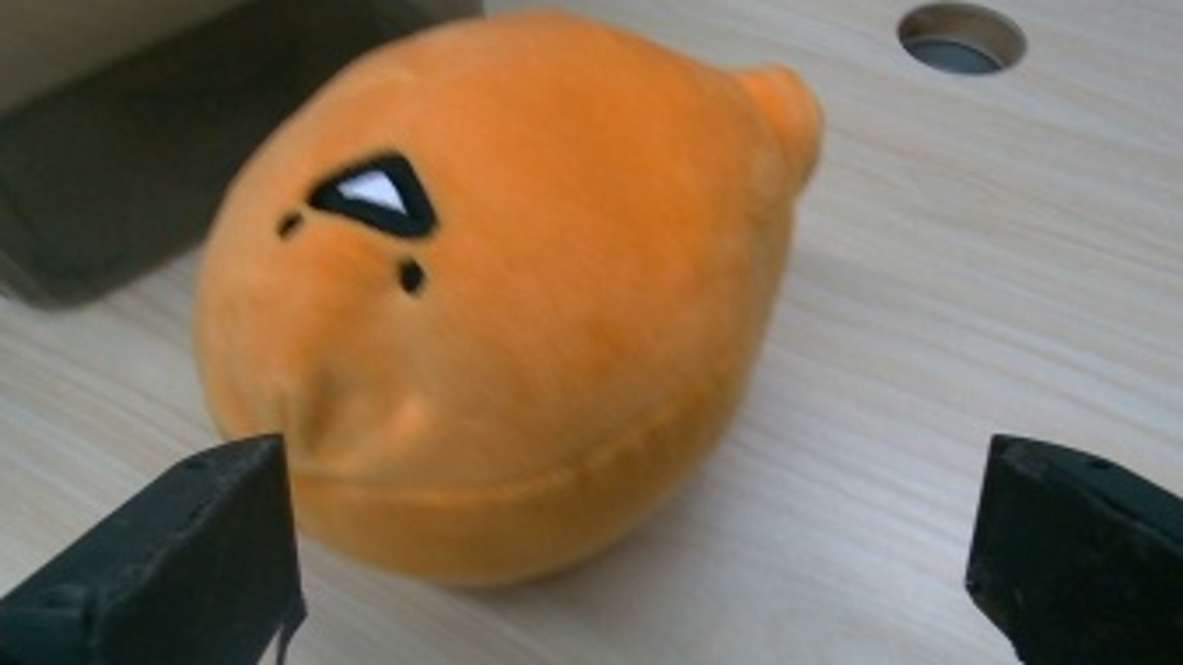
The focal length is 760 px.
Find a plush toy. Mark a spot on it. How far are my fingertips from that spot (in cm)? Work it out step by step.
Where the fingertips would meet: at (625, 457), depth ≈ 11.2 cm
Plush toy: at (509, 292), depth ≈ 12.7 cm
Ahead = object depth - fingertip depth = 12.7 - 11.2 = 1.5 cm
Right of the fingertips ≈ -1.8 cm
Down from the fingertips ≈ -2.7 cm
Total distance = sqrt(ahead^2 + right^2 + down^2) = sqrt(1.5^2 + (-1.8)^2 + (-2.7)^2) = 3.6 cm
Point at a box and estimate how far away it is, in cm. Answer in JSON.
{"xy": [120, 113], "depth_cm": 21.9}
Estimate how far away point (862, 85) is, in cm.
29.6
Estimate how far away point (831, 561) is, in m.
0.199
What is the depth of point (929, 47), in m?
0.316
